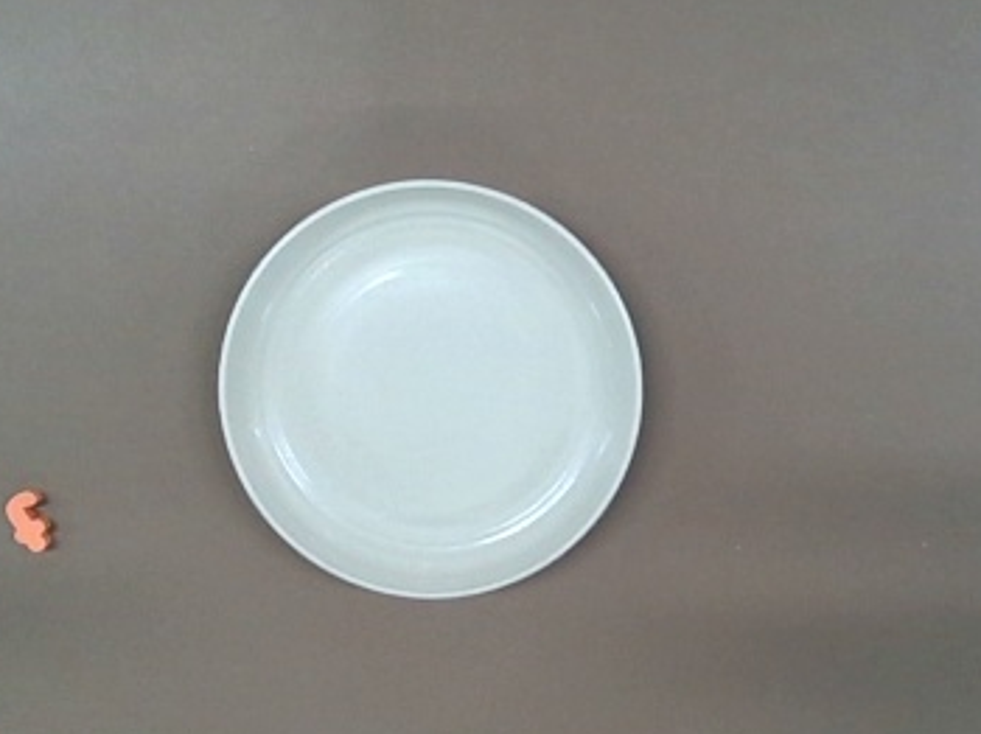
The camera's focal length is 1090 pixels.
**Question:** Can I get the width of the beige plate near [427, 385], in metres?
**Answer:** 0.20 metres

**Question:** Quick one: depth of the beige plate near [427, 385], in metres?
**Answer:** 0.53 metres

